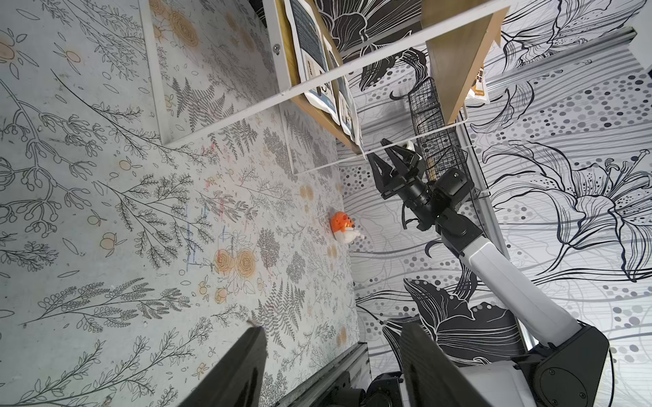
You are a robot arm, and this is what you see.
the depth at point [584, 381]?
It's roughly 32.0 centimeters from the lens.
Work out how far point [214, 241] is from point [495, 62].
Looks like 95.9 centimeters.
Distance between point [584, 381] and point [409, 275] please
Straight line: 46.2 centimeters.
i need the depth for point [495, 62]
It's roughly 75.1 centimeters from the lens.
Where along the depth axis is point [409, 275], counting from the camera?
Roughly 77.3 centimeters from the viewpoint.
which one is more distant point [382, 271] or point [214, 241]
Looks like point [382, 271].
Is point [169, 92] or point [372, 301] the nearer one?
Point [169, 92] is closer to the camera.
